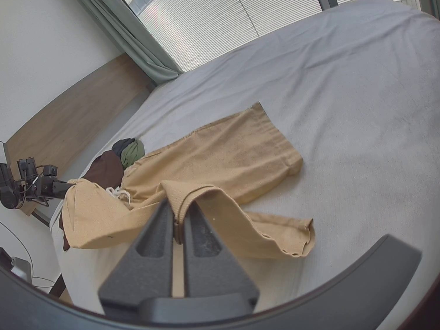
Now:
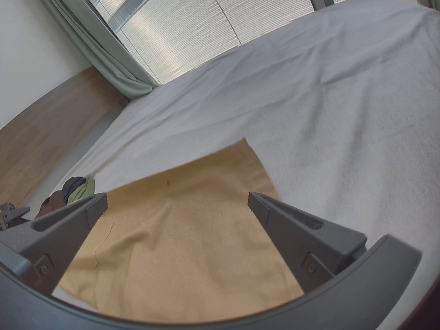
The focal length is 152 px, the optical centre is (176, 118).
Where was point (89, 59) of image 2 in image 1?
[122, 47]
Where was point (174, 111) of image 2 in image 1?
[204, 89]
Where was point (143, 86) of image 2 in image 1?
[170, 72]
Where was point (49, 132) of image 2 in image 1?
[90, 109]
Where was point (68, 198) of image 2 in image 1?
[121, 153]
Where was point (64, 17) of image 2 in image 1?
[97, 9]
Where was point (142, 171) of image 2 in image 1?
[186, 125]
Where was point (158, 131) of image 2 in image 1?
[193, 102]
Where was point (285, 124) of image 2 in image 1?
[278, 90]
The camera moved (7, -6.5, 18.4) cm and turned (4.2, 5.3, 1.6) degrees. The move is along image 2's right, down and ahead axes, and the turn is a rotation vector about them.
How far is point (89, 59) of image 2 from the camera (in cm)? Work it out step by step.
In image 1: (122, 47)
Lens distortion: too large to triangulate
Depth by eye: about 106.4 cm
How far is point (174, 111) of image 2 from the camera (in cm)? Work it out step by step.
In image 1: (204, 89)
Lens distortion: small
Without the rotation = (204, 89) rotated by (-4.2, -5.3, -1.6) degrees = (189, 100)
Disparity in x = 189 - 174 = 15 px
Pixels from centre = 189 - 176 = 13 px
Depth = (focal length * move right - pixels from centre * move ahead) / disparity = (152 * 7 - 13 * 18.4) / 15 = (1064 - 239.2) / 15 = 824.8 / 15 = 55.0 cm
